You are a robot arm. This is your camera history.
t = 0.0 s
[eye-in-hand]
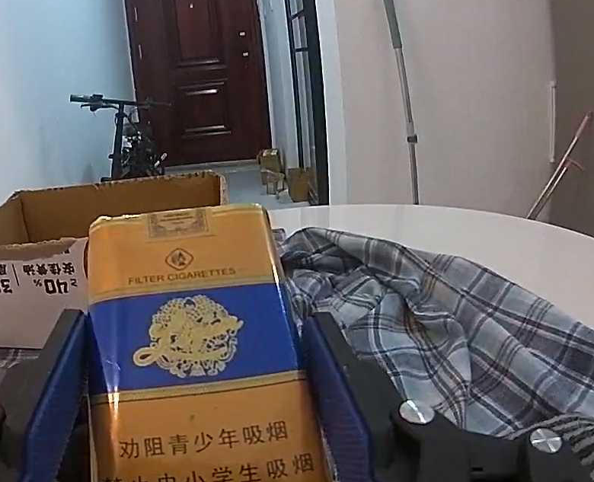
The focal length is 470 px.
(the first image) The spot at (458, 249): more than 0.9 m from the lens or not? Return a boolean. False
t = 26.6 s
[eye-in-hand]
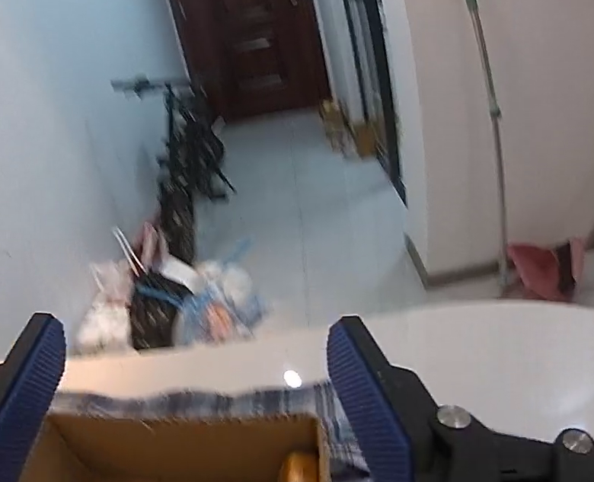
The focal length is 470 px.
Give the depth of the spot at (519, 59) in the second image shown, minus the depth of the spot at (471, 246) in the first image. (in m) 0.81 m
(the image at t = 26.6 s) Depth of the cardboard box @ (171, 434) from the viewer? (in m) 0.30 m
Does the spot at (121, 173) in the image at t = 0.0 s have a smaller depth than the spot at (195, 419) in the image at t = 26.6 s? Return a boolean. False
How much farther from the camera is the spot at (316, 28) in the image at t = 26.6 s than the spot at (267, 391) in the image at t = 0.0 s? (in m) 3.60 m
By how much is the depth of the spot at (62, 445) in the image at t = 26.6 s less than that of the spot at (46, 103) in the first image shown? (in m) 1.59 m
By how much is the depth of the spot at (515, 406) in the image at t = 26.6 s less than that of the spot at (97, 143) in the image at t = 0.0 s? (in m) 2.38 m
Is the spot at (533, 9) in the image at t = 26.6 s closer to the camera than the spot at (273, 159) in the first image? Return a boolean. True
